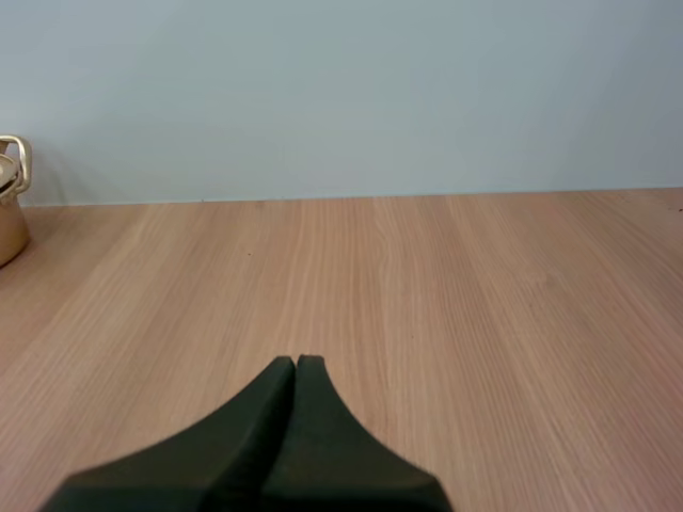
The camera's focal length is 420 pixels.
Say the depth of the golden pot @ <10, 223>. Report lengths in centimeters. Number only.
39.6

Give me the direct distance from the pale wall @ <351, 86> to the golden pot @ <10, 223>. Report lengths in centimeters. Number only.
35.9

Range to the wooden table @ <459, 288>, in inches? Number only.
13.5

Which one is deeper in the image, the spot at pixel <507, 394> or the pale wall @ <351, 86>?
pale wall @ <351, 86>

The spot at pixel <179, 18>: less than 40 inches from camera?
Yep.

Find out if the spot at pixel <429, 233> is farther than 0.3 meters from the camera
Yep.

